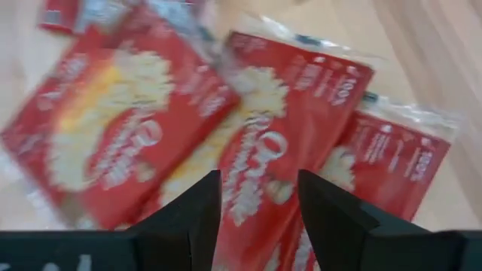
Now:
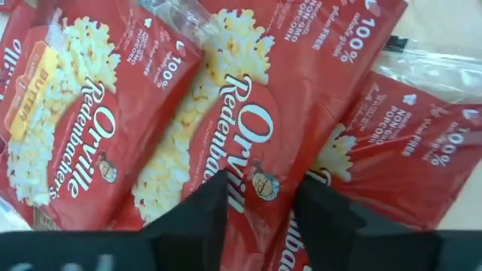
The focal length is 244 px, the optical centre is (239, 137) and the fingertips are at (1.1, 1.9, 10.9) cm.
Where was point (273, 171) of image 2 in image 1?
[286, 180]
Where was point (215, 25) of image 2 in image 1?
[245, 77]
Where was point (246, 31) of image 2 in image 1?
[268, 82]
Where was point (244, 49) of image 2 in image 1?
[265, 94]
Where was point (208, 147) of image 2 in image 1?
[231, 163]
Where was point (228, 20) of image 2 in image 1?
[254, 74]
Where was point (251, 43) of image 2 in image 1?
[271, 90]
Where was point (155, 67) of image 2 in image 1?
[201, 99]
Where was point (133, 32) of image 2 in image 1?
[189, 72]
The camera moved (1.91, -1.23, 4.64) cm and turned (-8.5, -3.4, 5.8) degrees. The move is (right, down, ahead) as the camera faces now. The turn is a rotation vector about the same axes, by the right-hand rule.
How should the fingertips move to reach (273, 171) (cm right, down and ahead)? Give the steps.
Match in image 1: (286, 180)
Lens distortion: small
Without the rotation = (286, 180) rotated by (8.5, 3.4, -5.8) degrees = (303, 138)
Parallax in y = 138 - 171 = -33 px
Pixels from centre = 138 - 137 = 1 px
Depth = (focal length * move down - pixels from centre * move ahead) / parallax = (244 * (-1.23) - 1 * 4.64) / (-33) = (-300.12 - 4.64) / (-33) = -304.76 / (-33) = 9.2 cm
Right of the camera = (x - centre x) * depth / focal length = (273 - 239) * 9.2 / 244 = 1.3 cm
Down from the camera = (y - centre y) * depth / focal length = (171 - 137) * 9.2 / 244 = 1.3 cm
Offset = (right, down, depth) - fingertips = (1.3, 1.3, 9.2) - (1.1, 1.9, 10.9) = (0.2, -0.6, -1.7) cm
If I closed now, would that point be between the fingertips? maybe
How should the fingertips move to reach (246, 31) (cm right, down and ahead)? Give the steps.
Match in image 1: (268, 82)
Lens distortion: small
Without the rotation = (268, 82) rotated by (8.5, 3.4, -5.8) degrees = (277, 38)
Parallax in x = 277 - 246 = 31 px
Pixels from centre = 277 - 239 = 38 px
Depth = (focal length * move right - pixels from centre * move ahead) / parallax = (244 * 1.91 - 38 * 4.64) / 31 = (466.04 - 176.32) / 31 = 289.72 / 31 = 9.3 cm
Right of the camera = (x - centre x) * depth / focal length = (246 - 239) * 9.3 / 244 = 0.3 cm
Down from the camera = (y - centre y) * depth / focal length = (31 - 137) * 9.3 / 244 = -4.0 cm
Offset = (right, down, depth) - fingertips = (0.3, -4.0, 9.3) - (1.1, 1.9, 10.9) = (-0.8, -5.9, -1.6) cm
If I closed now, would that point be between the fingertips? no
